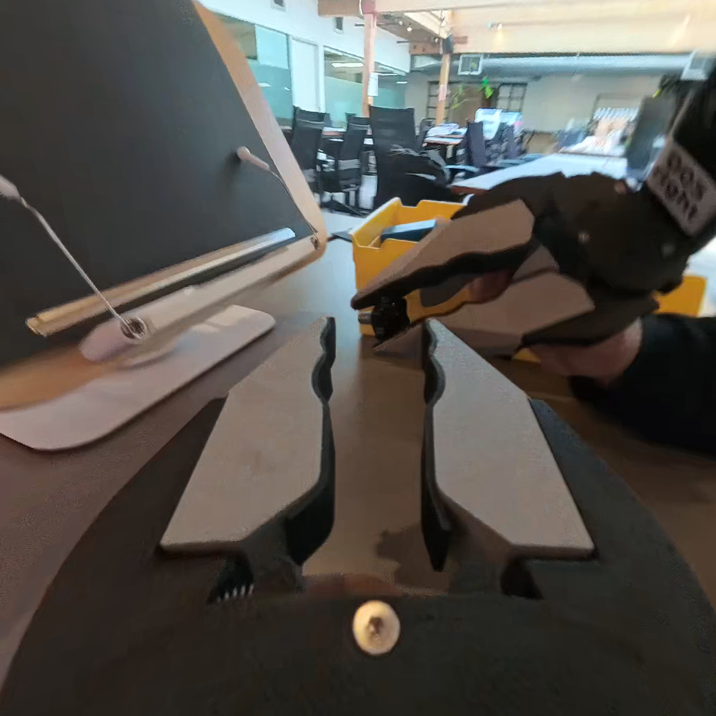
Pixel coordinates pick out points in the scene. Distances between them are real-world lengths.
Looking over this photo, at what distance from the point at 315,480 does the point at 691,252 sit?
0.217 meters

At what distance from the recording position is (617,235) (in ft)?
0.598

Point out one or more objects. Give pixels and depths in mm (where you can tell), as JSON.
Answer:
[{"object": "yellow bin", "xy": [383, 240]}, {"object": "tilted black board", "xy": [67, 94], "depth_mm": 220}]

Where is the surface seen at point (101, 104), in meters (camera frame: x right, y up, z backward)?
(-0.148, 0.146, -0.235)

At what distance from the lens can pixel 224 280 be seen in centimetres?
25.0

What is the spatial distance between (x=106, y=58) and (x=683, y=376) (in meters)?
0.421

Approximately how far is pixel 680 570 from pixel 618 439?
0.262 metres

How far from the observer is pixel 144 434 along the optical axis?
0.266 meters

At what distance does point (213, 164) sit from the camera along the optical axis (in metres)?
0.295

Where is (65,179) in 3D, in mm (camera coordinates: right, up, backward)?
(-147, 90, -206)

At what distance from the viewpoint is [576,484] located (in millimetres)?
71

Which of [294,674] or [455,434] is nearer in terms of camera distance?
[294,674]

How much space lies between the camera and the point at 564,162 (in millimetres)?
3893

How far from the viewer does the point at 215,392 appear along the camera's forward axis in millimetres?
307

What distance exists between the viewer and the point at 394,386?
321 mm

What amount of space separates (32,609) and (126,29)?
13.23 inches

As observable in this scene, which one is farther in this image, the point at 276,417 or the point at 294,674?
the point at 276,417

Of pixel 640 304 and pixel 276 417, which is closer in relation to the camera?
pixel 276 417
